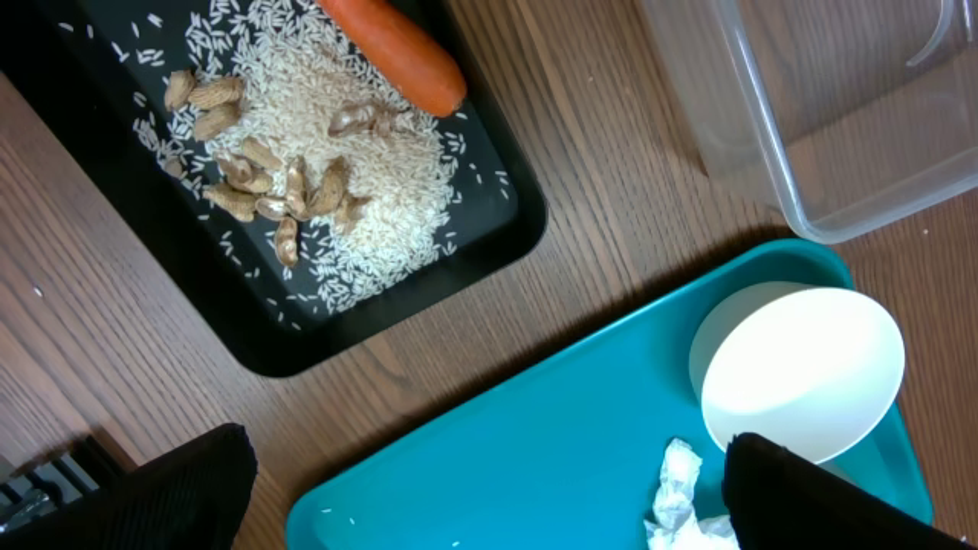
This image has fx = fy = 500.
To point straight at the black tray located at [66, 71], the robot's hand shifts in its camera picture up.
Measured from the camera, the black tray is 24.4 cm away.
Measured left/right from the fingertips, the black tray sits 21.0 cm left.
